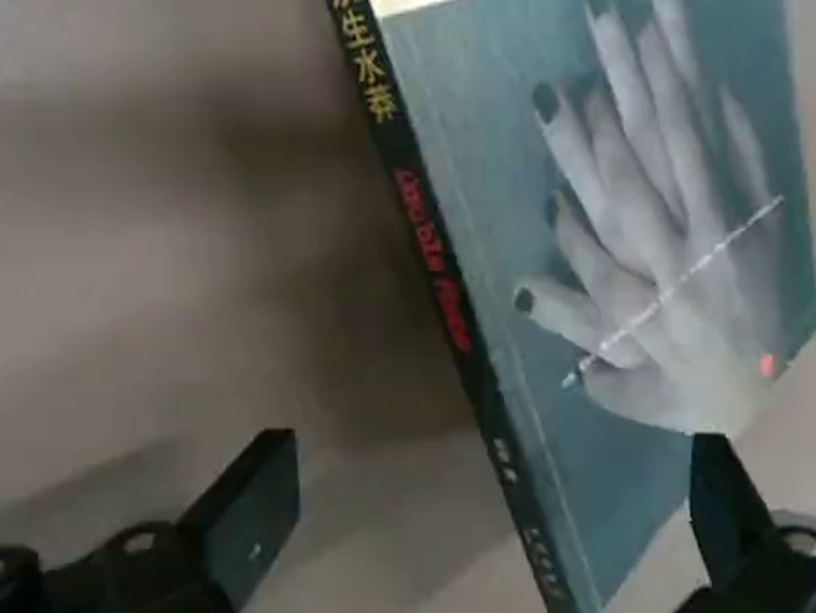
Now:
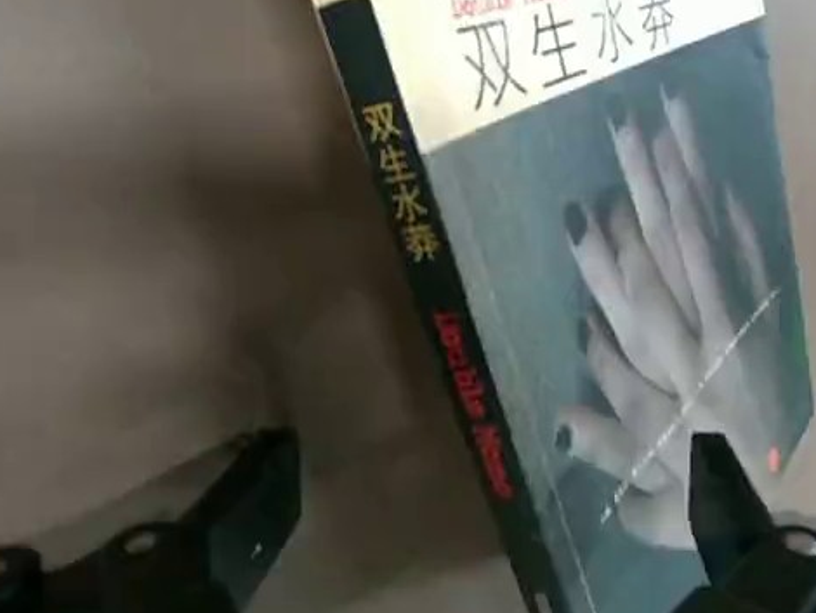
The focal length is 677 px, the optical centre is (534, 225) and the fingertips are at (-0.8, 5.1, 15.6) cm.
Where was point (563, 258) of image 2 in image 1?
[532, 137]
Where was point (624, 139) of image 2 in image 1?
[603, 28]
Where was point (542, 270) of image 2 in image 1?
[507, 145]
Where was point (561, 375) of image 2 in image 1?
[524, 244]
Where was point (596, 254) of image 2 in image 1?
[568, 137]
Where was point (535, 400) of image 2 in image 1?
[493, 261]
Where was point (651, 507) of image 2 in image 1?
[622, 381]
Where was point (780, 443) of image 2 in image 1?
[776, 349]
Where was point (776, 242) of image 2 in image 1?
[782, 150]
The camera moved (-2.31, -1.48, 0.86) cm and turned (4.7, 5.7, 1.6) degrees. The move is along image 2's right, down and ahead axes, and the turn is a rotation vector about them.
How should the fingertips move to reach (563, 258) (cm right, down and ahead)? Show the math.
Match in image 1: (532, 137)
Lens distortion: small
Corrected for the turn = (532, 137) rotated by (-4.7, -5.7, -1.6) degrees = (463, 194)
Parallax in x = 463 - 563 = -100 px
Pixels from centre = 463 - 534 = -71 px
Depth = (focal length * move right - pixels from centre * move ahead) / parallax = (677 * (-2.31) - (-71) * 0.86) / (-100) = (-1563.87 - (-61.06)) / (-100) = -1502.81 / (-100) = 15.0 cm
Right of the camera = (x - centre x) * depth / focal length = (563 - 534) * 15.0 / 677 = 0.6 cm
Down from the camera = (y - centre y) * depth / focal length = (258 - 225) * 15.0 / 677 = 0.7 cm
Offset = (right, down, depth) - fingertips = (0.6, 0.7, 15.0) - (-0.8, 5.1, 15.6) = (1.4, -4.4, -0.6) cm
Between the fingers? no
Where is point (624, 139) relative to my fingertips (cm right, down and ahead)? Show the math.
Match in image 1: (603, 28)
Lens distortion: small
Corrected for the turn = (603, 28) rotated by (-4.7, -5.7, -1.6) degrees = (530, 87)
Parallax in x = 530 - 624 = -94 px
Pixels from centre = 530 - 534 = -4 px
Depth = (focal length * move right - pixels from centre * move ahead) / parallax = (677 * (-2.31) - (-4) * 0.86) / (-94) = (-1563.87 - (-3.44)) / (-94) = -1560.43 / (-94) = 16.6 cm
Right of the camera = (x - centre x) * depth / focal length = (624 - 534) * 16.6 / 677 = 2.2 cm
Down from the camera = (y - centre y) * depth / focal length = (139 - 225) * 16.6 / 677 = -2.1 cm
Offset = (right, down, depth) - fingertips = (2.2, -2.1, 16.6) - (-0.8, 5.1, 15.6) = (3.0, -7.2, 1.0) cm
Between the fingers? no
